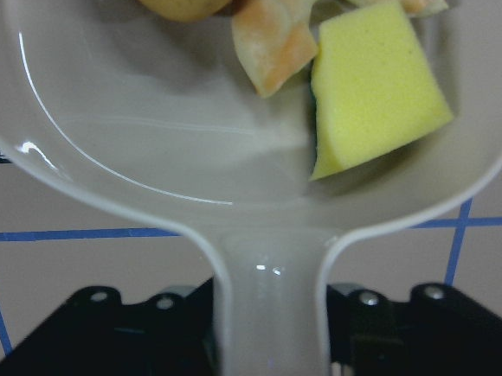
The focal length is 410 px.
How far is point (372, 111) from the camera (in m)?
0.18
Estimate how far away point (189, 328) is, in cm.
9.5
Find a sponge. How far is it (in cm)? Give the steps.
Pixel: (379, 97)
Opposite edges: (325, 21), (385, 153)
Apparent size = √((385 - 325)² + (153 - 21)²) = 145 px
Physical size ≈ 6.5 cm
Depth = focal length × physical size / apparent size = 410 × 6.5 / 145 = 18.4 cm
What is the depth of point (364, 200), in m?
0.17
